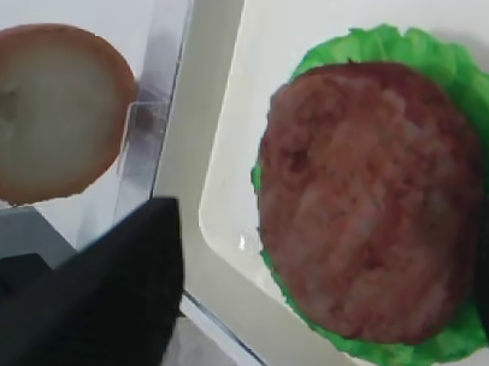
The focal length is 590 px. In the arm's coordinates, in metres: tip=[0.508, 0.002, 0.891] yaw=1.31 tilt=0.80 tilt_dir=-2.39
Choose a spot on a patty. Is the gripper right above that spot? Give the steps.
Patty: pixel (367, 198)
Spot straight below the gripper: (443, 209)
Gap right in the picture ≈ -0.020 m
Gap up in the picture ≈ 0.002 m
Picture right, in the arm's axes = (cos(yaw), sin(yaw)) = (cos(1.31), sin(1.31)) = (0.258, 0.966)
Picture up, in the arm's axes = (-sin(yaw), cos(yaw)) = (-0.966, 0.258)
Move = gap right × picture right + gap up × picture up = -0.020 × (0.258, 0.966) + 0.002 × (-0.966, 0.258) = (-0.007, -0.019) m
New position = tip + move = (0.508, 0.002) + (-0.007, -0.019) = (0.501, -0.017) m
Distance to move = √((-0.007)² + (-0.019)²) = 0.02025 m
Lined up (within 0.02 m)? 0.02025 ≥ 0.02, so no
